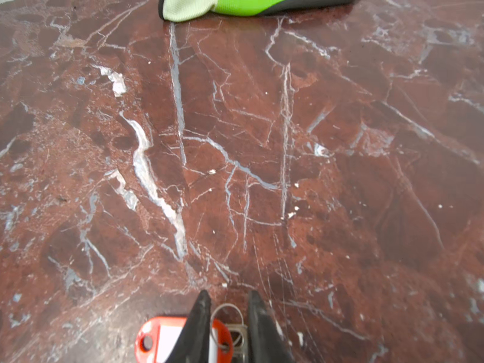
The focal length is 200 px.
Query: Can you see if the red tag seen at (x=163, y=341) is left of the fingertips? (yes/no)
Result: yes
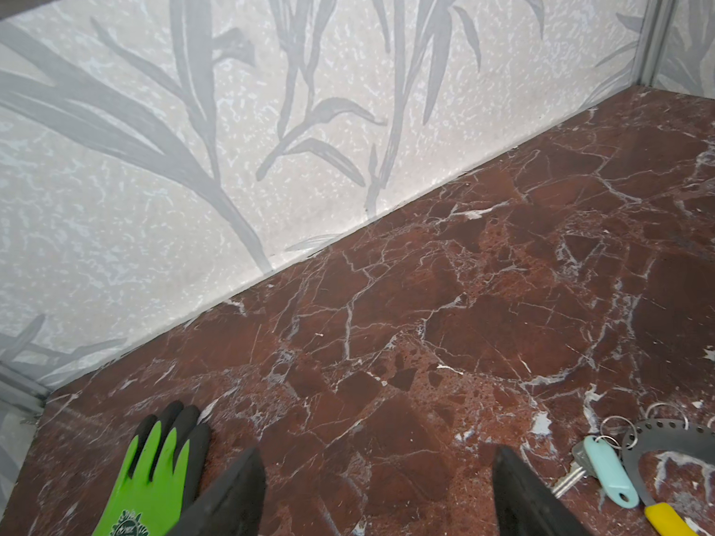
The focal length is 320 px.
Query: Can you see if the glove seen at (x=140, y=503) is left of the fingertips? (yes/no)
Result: yes
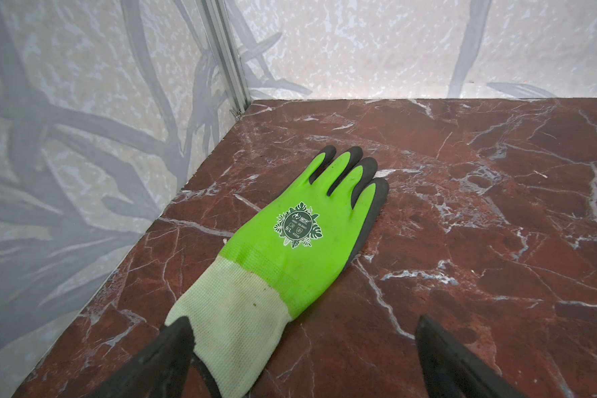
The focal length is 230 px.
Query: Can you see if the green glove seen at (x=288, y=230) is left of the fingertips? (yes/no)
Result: yes
